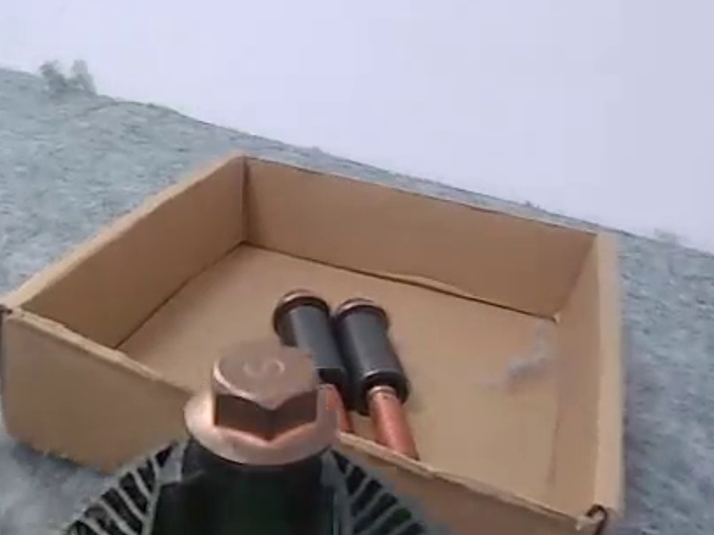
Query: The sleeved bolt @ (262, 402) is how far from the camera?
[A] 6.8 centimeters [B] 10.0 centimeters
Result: B
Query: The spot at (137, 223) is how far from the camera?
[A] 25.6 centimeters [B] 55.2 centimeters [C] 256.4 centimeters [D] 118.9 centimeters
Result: A
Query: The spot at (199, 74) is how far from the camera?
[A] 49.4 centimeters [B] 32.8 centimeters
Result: A
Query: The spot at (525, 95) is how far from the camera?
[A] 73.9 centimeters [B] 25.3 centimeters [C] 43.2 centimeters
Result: C
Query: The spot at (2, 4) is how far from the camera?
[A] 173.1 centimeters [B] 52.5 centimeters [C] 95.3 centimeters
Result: B
